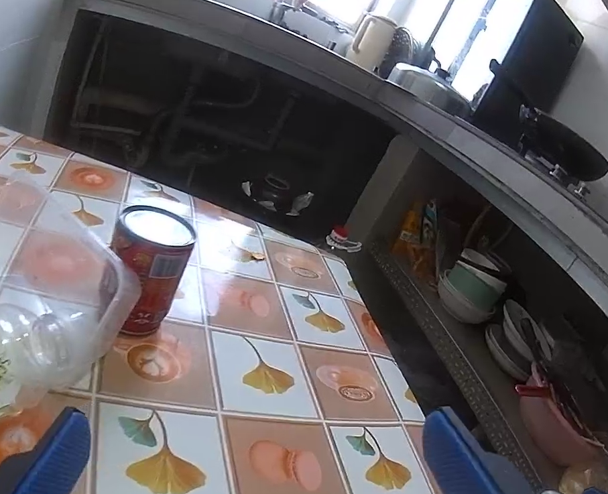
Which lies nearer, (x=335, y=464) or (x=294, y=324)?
(x=335, y=464)

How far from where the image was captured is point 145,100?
1.384 metres

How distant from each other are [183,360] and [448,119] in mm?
857

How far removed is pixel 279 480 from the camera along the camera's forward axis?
262 millimetres

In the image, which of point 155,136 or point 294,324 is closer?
point 294,324

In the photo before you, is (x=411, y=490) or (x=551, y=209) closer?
(x=411, y=490)

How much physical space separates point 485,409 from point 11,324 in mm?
828

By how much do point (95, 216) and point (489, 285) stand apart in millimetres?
857

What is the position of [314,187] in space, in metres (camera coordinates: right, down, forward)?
(0.039, -0.218, 1.505)

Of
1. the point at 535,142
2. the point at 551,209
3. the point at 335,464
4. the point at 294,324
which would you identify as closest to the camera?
the point at 335,464

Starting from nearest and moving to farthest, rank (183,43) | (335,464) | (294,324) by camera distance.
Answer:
(335,464), (294,324), (183,43)

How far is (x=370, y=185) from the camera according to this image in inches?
48.00

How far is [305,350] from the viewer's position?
40.8 cm

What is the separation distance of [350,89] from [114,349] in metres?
1.076

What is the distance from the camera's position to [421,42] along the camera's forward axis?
148.5 centimetres

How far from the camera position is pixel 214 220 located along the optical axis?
1.802 ft

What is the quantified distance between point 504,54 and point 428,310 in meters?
0.853

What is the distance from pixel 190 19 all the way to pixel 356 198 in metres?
0.797

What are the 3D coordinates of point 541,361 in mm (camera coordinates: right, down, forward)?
(489, 211, 717)

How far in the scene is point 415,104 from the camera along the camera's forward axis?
40.97 inches

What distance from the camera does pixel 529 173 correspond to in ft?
2.319

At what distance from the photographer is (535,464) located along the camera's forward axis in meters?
0.617

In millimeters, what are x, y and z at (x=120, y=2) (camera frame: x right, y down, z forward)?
(-433, -644, 846)
